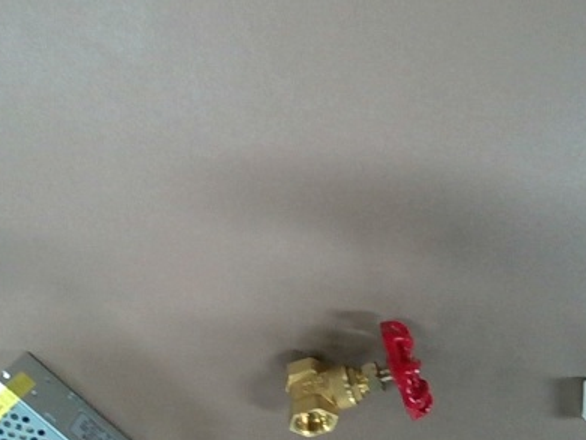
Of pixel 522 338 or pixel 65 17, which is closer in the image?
pixel 65 17

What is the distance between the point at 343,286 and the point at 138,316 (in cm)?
11.6

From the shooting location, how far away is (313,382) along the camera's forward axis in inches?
12.05

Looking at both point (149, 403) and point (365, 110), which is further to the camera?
point (149, 403)

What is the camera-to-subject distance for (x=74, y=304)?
0.320 meters

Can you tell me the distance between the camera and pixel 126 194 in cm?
31.2

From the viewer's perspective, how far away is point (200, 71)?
0.998 ft

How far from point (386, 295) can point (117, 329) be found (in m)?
0.152

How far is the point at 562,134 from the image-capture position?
0.313 metres

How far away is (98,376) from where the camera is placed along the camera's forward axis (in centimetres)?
32.7

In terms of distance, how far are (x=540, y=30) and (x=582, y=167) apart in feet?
0.244

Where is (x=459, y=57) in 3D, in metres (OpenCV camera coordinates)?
(0.085, -0.082, 0.306)

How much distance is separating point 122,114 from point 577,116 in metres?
0.238

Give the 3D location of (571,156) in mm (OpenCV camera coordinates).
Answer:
(147, -33, 315)

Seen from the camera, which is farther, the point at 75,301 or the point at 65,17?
the point at 75,301

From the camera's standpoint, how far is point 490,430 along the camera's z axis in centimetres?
33.7

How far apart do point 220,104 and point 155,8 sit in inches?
2.25

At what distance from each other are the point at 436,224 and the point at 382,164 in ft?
0.145

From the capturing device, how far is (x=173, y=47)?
30.2cm

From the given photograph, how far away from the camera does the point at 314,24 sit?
11.90 inches

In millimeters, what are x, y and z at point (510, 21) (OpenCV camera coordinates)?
(109, -100, 304)
